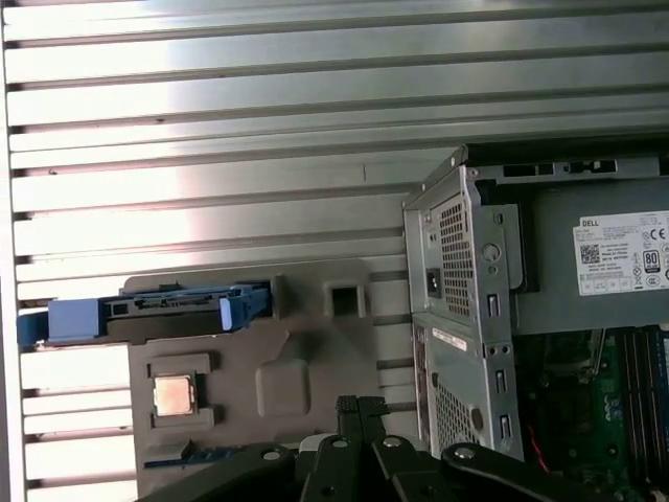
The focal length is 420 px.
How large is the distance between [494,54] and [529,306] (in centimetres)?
28.4

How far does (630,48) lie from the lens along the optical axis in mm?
396

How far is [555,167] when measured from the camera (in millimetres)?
215

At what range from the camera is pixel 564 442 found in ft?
1.174

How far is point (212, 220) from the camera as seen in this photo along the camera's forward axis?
14.94 inches

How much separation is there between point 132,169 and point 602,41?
46.3 centimetres

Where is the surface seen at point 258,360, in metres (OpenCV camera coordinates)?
(-0.065, 0.092, 0.367)

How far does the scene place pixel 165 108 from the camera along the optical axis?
384 millimetres

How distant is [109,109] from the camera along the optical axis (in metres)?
0.382

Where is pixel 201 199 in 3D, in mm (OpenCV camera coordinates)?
(-120, -52, 380)

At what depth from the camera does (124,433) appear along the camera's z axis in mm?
371

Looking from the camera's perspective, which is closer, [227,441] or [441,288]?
[441,288]

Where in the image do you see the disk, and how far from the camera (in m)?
[157,309], 0.221 m

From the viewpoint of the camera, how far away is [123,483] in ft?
1.206

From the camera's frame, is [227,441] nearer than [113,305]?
No

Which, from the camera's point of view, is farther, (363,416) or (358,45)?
(358,45)

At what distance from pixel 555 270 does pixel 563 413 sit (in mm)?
205
